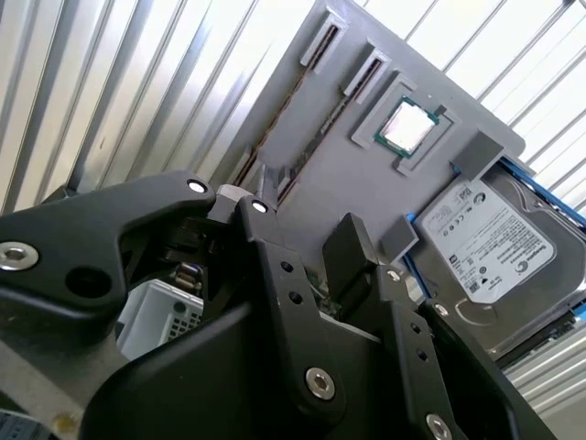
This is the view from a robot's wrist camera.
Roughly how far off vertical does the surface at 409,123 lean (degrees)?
87
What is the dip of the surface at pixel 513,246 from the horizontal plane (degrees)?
83
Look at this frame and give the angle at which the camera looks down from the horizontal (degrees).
59
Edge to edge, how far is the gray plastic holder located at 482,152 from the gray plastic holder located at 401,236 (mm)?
57
